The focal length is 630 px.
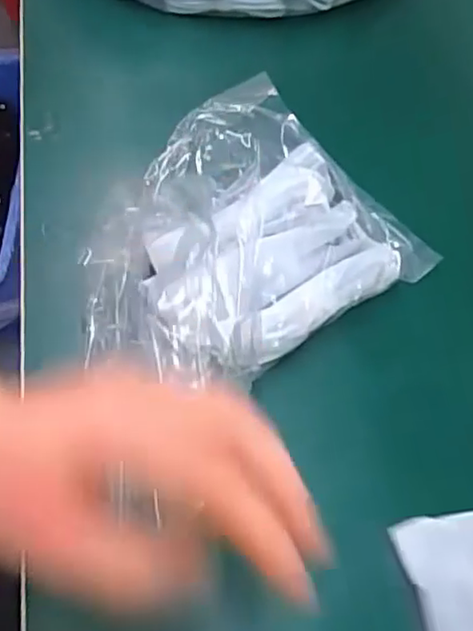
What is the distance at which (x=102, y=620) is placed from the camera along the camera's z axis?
16.00 inches

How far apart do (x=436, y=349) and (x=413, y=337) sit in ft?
0.107

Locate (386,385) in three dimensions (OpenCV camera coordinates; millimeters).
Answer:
(206, 87, 921)

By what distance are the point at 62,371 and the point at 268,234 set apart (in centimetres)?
20.8

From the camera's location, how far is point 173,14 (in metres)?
0.562

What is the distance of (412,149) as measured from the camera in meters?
0.755

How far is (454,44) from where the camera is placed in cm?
65.2

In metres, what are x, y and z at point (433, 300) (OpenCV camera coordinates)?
(0.262, -0.028, 0.872)

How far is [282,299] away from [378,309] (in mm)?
502

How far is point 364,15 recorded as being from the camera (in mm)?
600

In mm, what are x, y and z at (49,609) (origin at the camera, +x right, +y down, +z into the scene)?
(-109, 163, 401)

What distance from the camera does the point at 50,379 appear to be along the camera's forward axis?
0.847 ft

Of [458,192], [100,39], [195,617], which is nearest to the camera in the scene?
[195,617]

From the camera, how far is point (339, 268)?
42.9 centimetres

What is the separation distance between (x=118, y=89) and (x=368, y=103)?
0.287 m

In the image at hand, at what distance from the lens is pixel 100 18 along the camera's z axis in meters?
0.587

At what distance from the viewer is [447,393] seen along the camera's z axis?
2.961 ft

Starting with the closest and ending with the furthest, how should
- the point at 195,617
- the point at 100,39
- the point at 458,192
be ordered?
the point at 195,617, the point at 100,39, the point at 458,192

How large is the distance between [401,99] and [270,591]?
1.738 feet

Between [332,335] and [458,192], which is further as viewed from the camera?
[332,335]

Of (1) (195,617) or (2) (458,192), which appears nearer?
(1) (195,617)

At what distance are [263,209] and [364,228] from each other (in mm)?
76
